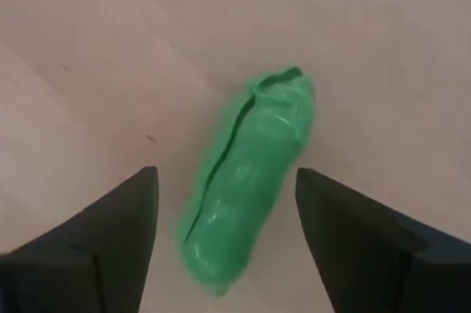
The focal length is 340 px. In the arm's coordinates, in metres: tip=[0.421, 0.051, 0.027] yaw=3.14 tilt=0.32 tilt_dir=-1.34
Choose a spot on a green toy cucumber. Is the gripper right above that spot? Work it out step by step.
Green toy cucumber: pixel (247, 180)
Where the gripper would land: (235, 176)
Error right in the image: about 0.005 m
Error up in the image: about -0.002 m
Image right, in the arm's axes = (cos(yaw), sin(yaw)) = (cos(3.14), sin(3.14)) = (-1.000, 0.002)
Image up, in the arm's axes = (-sin(yaw), cos(yaw)) = (-0.002, -1.000)
Move = error right * image right + error up * image up = 0.005 * (-1.000, 0.002) + (-0.002) * (-0.002, -1.000) = (-0.005, 0.002) m
Target = tip + move = (0.421, 0.051) + (-0.005, 0.002) = (0.416, 0.053) m
Distance to move = sqrt((-0.005)^2 + 0.002^2) = 0.005 m
Lined up (within 0.02 m)? 0.005 < 0.02, so yes
